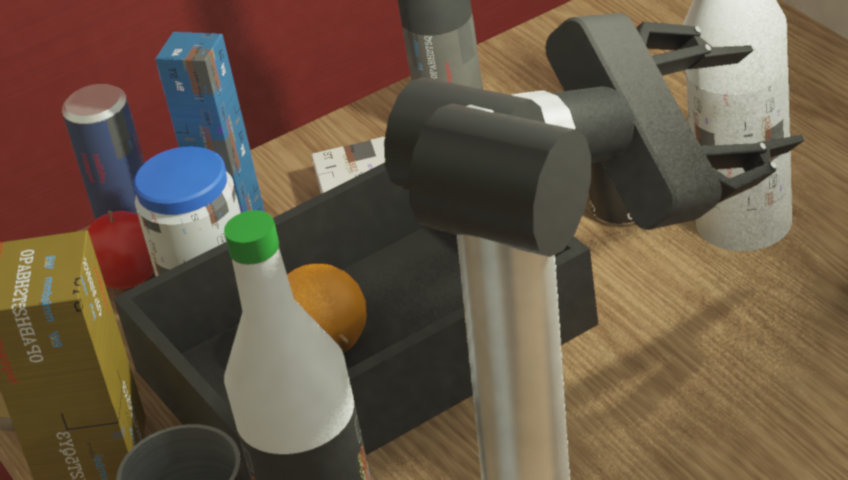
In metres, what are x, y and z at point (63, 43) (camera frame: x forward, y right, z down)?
(1.883, -0.342, -0.186)

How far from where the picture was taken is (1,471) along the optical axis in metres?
2.094

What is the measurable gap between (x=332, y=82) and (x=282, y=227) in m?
0.556

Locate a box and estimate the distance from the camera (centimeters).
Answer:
(208, 107), 155.0 centimeters

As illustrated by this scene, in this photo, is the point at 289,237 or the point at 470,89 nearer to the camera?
the point at 470,89

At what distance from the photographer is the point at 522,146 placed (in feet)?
3.315

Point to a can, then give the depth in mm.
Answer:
(104, 146), 1605 mm

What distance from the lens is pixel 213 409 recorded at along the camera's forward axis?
1386mm

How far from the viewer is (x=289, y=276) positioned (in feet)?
4.892

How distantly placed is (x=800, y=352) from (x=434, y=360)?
0.886ft

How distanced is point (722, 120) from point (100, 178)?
1.671ft

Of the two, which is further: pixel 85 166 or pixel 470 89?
pixel 85 166

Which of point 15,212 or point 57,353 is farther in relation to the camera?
point 15,212

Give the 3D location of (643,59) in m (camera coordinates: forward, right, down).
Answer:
(1.294, 0.143, -0.118)

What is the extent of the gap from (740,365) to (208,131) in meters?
0.453

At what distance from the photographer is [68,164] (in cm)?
195.3

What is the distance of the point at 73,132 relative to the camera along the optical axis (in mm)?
1603

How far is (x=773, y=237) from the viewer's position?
1553 mm

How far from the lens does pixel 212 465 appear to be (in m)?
1.355
